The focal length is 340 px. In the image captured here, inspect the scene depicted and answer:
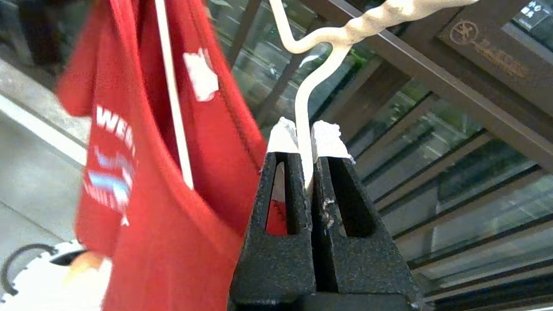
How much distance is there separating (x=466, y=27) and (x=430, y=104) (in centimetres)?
16.1

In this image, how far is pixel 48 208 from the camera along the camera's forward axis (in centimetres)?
112.4

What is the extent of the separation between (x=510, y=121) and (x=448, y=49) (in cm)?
16.6

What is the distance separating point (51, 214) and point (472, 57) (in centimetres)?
126.9

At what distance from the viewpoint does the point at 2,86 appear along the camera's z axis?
1046 mm

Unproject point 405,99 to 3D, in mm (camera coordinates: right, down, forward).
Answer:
(259, -113, 670)

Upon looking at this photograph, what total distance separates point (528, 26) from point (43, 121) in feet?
4.154

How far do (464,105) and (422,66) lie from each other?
4.02 inches

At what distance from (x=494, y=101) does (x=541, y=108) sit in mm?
69

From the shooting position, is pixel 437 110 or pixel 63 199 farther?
pixel 63 199

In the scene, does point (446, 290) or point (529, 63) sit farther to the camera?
point (446, 290)

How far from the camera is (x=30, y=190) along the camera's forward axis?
1128mm

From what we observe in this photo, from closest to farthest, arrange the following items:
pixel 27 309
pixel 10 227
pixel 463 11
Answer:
pixel 463 11
pixel 27 309
pixel 10 227

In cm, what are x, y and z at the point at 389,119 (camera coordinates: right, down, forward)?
(24.5, -7.7, 72.3)

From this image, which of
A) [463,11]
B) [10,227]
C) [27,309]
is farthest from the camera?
[10,227]

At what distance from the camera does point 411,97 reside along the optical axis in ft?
2.157

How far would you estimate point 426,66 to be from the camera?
56.8 centimetres

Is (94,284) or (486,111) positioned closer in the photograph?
(486,111)

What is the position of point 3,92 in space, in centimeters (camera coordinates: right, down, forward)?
(-86.3, -19.8, 104.6)

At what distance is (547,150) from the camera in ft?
1.875

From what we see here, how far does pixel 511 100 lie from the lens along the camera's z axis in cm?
56.5

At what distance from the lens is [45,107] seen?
1064 mm

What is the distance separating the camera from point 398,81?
64.4 centimetres
